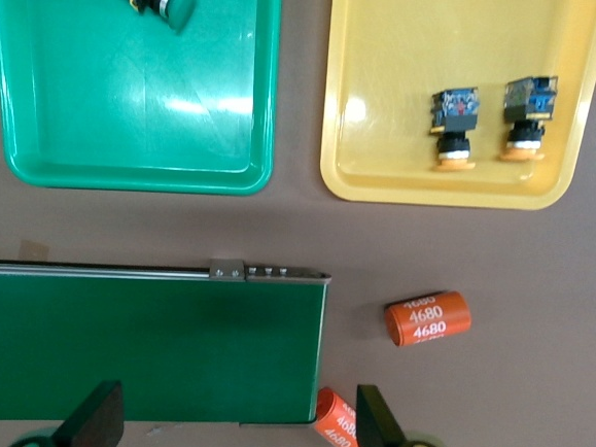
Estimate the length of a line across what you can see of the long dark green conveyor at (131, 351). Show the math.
Physical size ≈ 15.3 cm
Opposite edges: (131, 420), (133, 266)
Size in pixels = √((133 − 131)² + (420 − 266)²) = 154 px
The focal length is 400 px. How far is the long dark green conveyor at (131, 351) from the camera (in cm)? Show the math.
Depth = focal length × physical size ÷ size in pixels = 400 × 15.3 ÷ 154 = 39.7 cm
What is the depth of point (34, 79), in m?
0.379
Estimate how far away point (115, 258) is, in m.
0.426
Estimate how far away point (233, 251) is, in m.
0.433
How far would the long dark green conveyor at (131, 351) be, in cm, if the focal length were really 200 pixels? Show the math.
Depth = focal length × physical size ÷ size in pixels = 200 × 15.3 ÷ 154 = 19.9 cm
